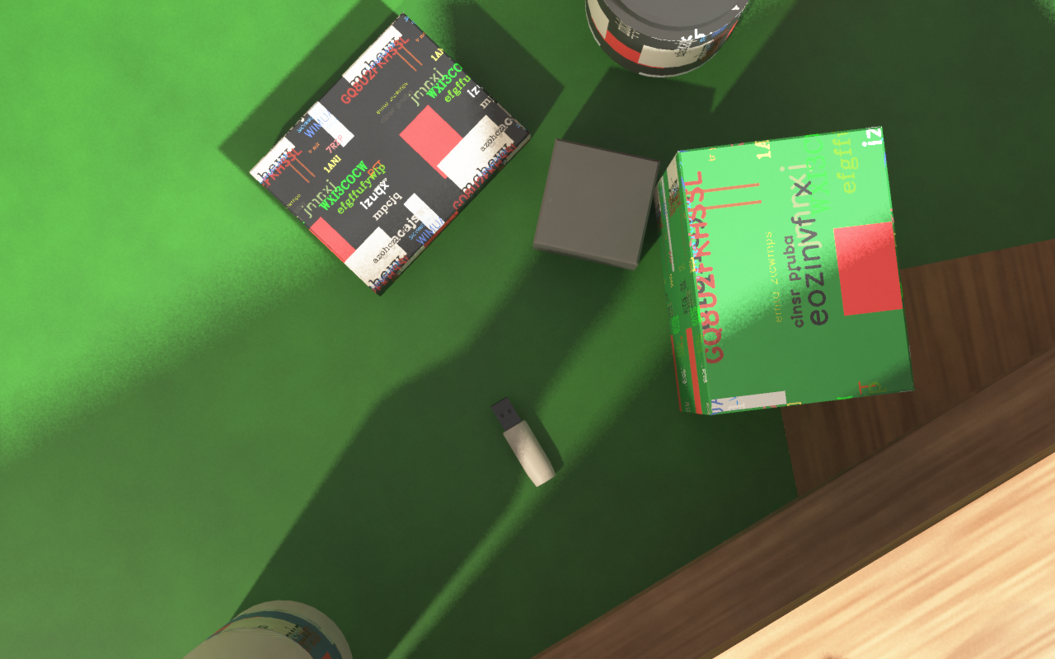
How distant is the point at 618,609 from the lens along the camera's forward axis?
0.966 metres

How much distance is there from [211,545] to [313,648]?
0.115 meters

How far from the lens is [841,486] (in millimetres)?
967

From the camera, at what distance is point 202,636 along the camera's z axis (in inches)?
38.74

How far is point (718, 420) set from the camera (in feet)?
3.236

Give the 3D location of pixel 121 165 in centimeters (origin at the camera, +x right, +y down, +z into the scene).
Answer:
(-16.9, -6.8, 98.9)

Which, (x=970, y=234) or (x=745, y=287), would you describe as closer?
(x=745, y=287)

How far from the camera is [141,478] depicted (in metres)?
0.986

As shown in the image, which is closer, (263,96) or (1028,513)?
(1028,513)

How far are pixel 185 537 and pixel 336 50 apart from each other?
213mm

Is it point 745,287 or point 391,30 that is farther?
point 391,30

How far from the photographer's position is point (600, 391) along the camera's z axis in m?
0.987

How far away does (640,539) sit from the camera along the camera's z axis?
985 mm

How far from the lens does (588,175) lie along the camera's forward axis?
3.103 feet

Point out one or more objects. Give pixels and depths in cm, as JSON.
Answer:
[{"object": "box", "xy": [782, 273], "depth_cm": 82.0}, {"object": "plug", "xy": [523, 443], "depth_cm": 97.6}]

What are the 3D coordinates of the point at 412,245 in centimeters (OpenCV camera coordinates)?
(-4.7, -3.4, 96.0)

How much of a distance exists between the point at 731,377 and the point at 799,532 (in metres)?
0.167

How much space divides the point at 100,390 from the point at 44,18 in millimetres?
157
